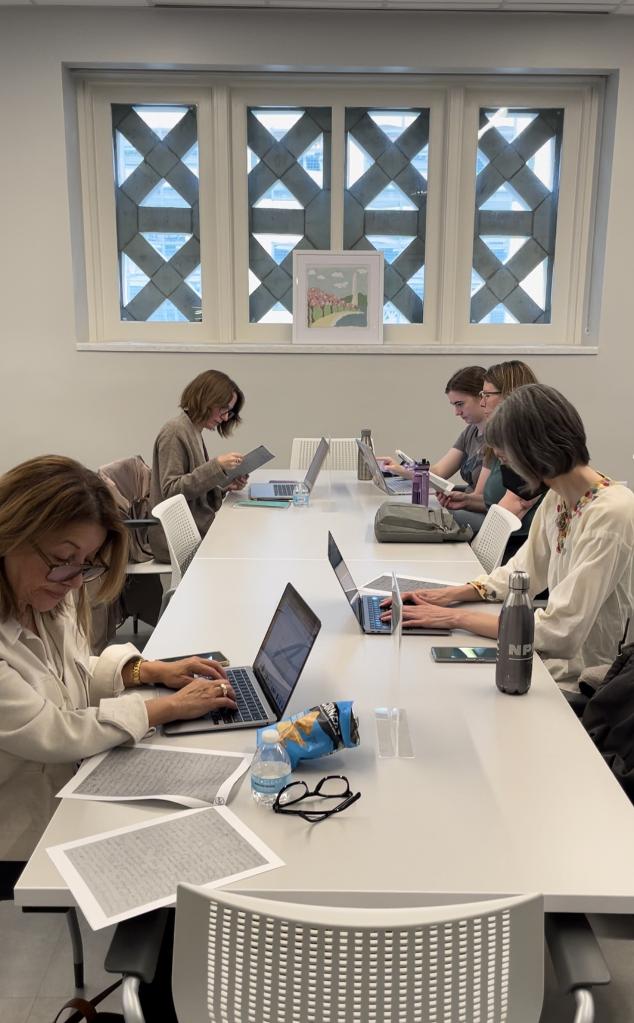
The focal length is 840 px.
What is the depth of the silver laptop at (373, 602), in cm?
228.5
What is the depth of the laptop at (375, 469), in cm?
421.1
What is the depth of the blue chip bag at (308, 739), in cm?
153.1
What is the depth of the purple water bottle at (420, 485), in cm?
381.4
